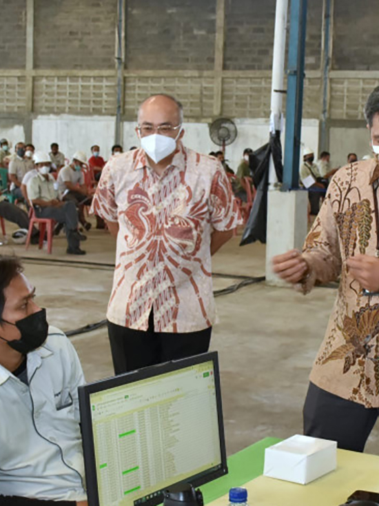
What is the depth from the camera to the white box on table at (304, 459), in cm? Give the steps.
Opposite edges: (263, 459), (336, 459)
Physical size parallel to the image plane ≈ 17.3 cm
Apparent size = 336 − 263 = 73 px
Focal length ≈ 910 px
Distance from the camera = focal length × physical size ÷ apparent size = 910 × 17.3 ÷ 73 = 215.7 cm
